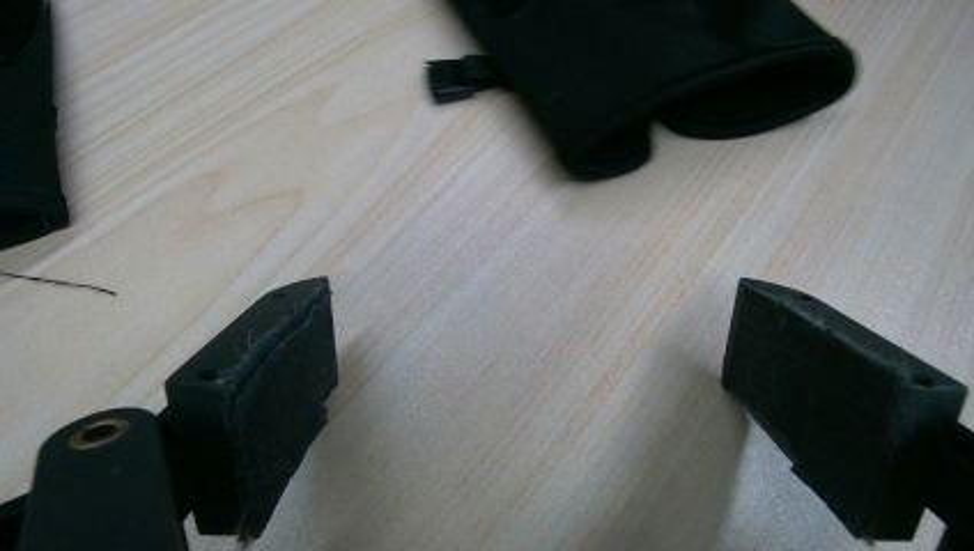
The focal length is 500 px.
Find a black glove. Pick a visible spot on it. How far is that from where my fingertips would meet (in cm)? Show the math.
Where the fingertips would meet: at (529, 308), depth ≈ 11.4 cm
Black glove: at (722, 67), depth ≈ 11.6 cm
Forward = object depth - fingertip depth = 11.6 - 11.4 = 0.2 cm
Right of the fingertips ≈ 4.6 cm
Down from the fingertips ≈ -5.6 cm
Total distance = √(forward² + right² + down²) = √(0.2² + 4.6² + (-5.6)²) = 7.2 cm
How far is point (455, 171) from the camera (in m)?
0.130
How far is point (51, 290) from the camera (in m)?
0.114
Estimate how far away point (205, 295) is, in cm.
11.4
